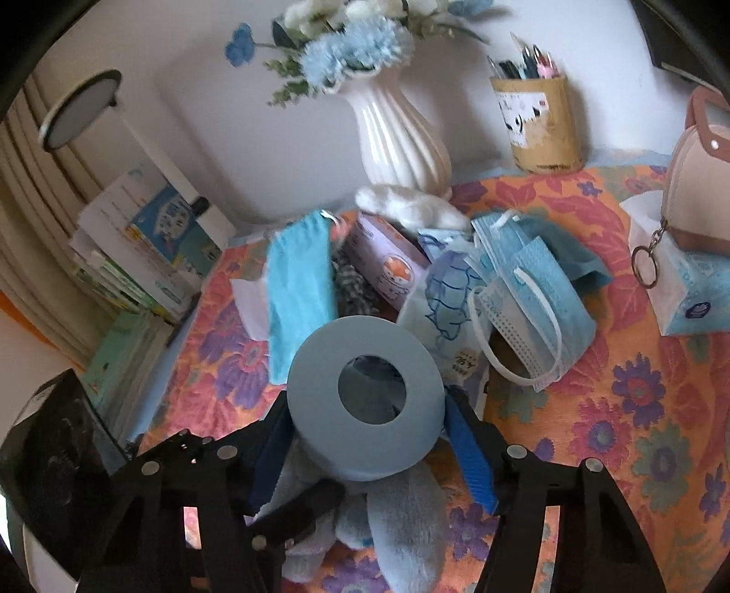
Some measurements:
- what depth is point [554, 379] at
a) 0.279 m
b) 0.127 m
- b
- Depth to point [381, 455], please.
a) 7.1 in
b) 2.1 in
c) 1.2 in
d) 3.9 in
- d
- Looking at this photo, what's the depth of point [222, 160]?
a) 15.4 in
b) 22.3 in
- a
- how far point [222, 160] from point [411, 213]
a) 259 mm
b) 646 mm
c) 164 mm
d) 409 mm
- d
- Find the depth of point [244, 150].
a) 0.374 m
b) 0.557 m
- a
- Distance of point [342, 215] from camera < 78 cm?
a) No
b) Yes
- b
